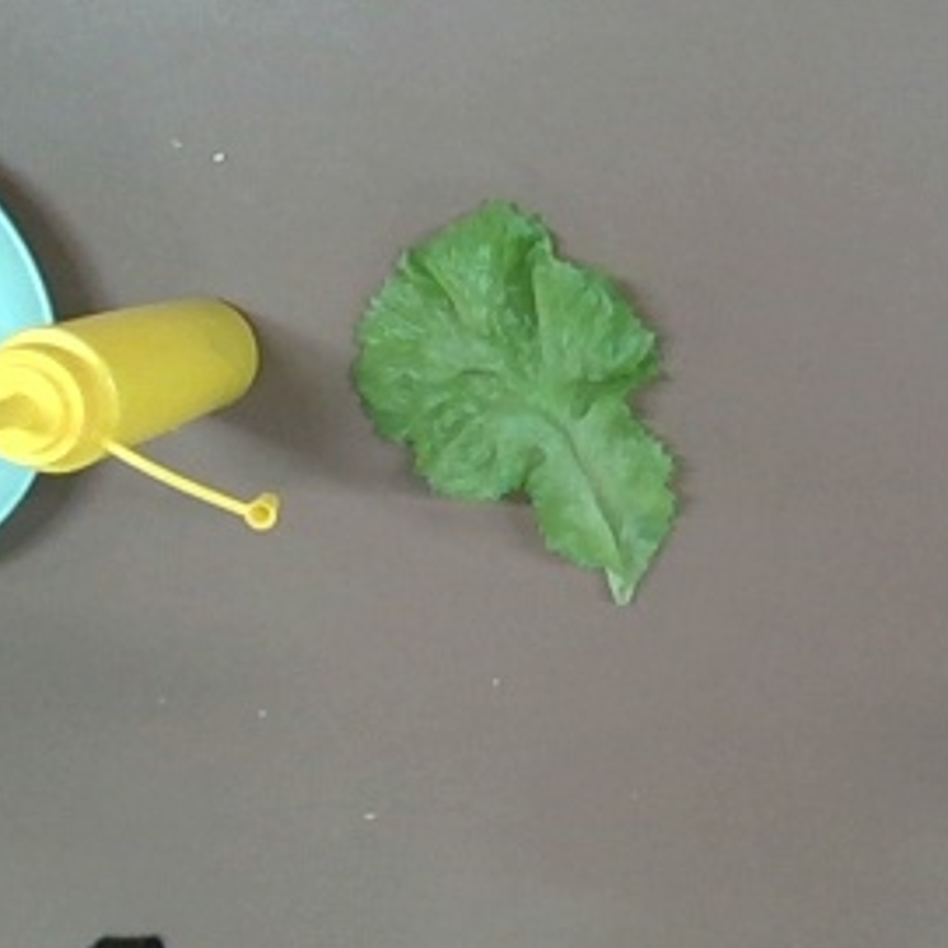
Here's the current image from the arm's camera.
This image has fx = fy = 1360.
**If a robot wrongly reported which side of the lettuce leaf the yellow squeeze bottle at (117,383) is on, what did it report, left or right?**
Right.

**Is the yellow squeeze bottle at (117,383) the wrong answer to 'which is more to the right in this image, the yellow squeeze bottle at (117,383) or the lettuce leaf?'**
Yes.

